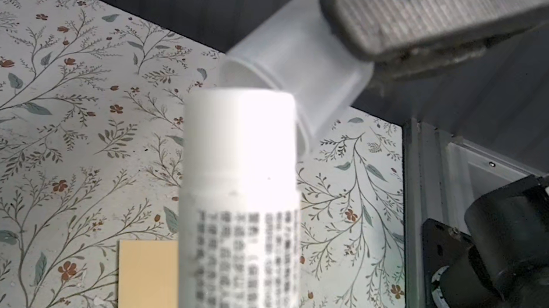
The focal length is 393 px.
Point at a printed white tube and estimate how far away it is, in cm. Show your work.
Pixel: (241, 256)
Edge pixels: (178, 294), (300, 295)
Span in the image = sqrt((300 - 178)^2 + (295 - 294)^2) = 122 px
Actual span: about 2.3 cm
Depth = focal length * actual span / span in the image = 393 * 2.3 / 122 = 7.4 cm
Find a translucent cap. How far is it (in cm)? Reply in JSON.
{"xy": [293, 69], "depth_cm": 7.6}
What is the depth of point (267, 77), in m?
0.075
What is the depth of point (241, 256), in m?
0.069
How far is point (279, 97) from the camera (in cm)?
7.3
